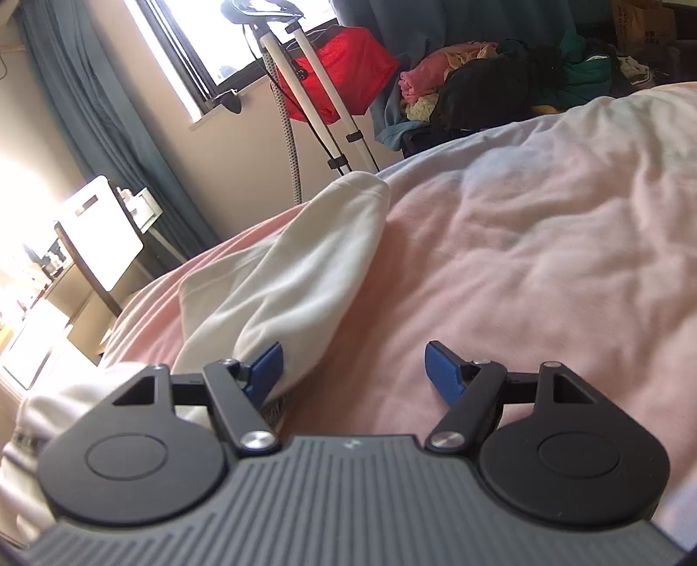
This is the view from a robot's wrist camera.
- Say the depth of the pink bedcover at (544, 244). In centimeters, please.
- approx. 19.0 cm
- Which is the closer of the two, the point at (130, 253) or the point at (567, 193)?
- the point at (567, 193)
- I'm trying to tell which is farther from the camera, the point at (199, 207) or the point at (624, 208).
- the point at (199, 207)
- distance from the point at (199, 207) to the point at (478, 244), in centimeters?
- approx. 168.0 cm
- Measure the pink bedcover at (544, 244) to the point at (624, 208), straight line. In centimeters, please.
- approx. 7.6 cm
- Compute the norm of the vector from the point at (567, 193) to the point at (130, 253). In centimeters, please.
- approx. 135.1 cm
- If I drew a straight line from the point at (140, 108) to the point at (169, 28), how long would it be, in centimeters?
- approx. 44.7 cm
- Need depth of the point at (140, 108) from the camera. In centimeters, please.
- approx. 123.8 cm
